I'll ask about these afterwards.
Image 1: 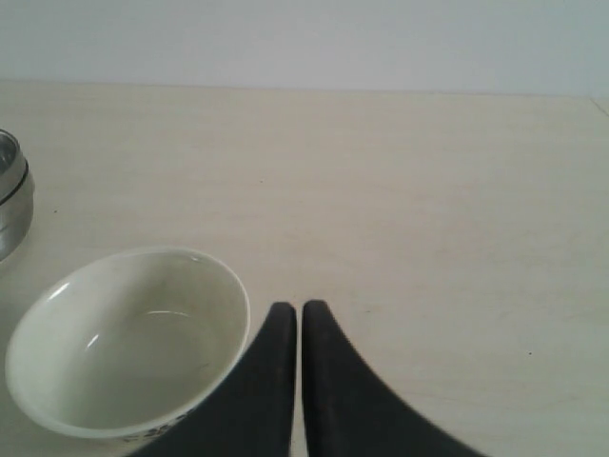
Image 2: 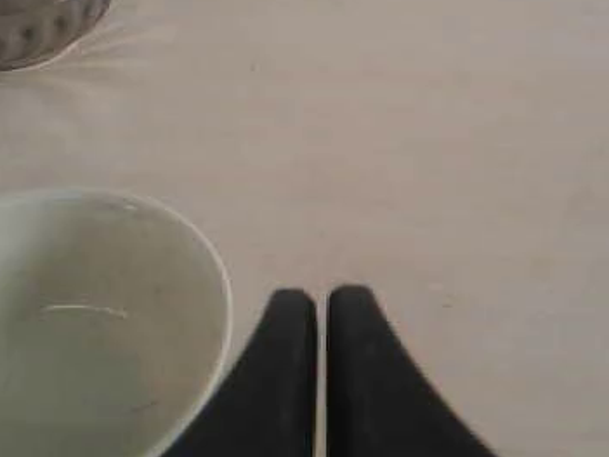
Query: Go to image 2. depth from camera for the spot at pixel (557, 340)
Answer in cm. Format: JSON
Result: {"estimate_cm": 33}
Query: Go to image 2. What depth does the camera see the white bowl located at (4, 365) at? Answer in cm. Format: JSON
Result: {"estimate_cm": 32}
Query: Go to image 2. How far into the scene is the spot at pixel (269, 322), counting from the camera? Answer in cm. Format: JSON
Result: {"estimate_cm": 11}
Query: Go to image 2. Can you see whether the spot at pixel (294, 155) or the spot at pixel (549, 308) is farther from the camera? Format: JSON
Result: {"estimate": "spot at pixel (294, 155)"}
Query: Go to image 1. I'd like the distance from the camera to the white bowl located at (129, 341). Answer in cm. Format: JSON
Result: {"estimate_cm": 31}
